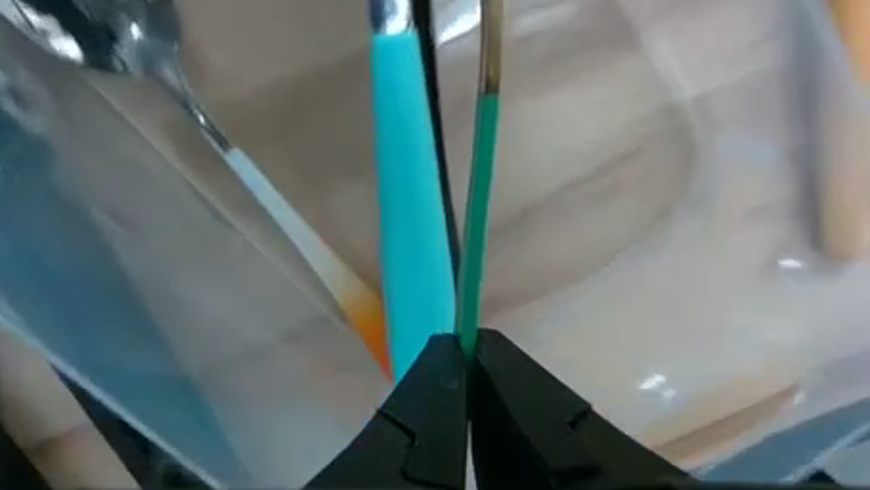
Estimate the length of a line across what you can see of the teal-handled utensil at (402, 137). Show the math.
Actual span ≈ 1.3 cm
Edge pixels: (376, 139), (433, 135)
Span in the image = √((433 - 376)² + (139 - 135)²) = 57 px
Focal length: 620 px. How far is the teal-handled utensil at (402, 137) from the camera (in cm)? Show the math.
Distance from the camera = focal length · actual span / span in the image = 620 · 1.3 / 57 = 14.1 cm
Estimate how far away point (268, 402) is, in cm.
19.4
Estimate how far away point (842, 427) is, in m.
0.236
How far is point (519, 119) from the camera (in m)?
0.173
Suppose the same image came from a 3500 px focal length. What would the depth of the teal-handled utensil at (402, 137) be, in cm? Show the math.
Distance from the camera = focal length · actual span / span in the image = 3500 · 1.3 / 57 = 79.8 cm
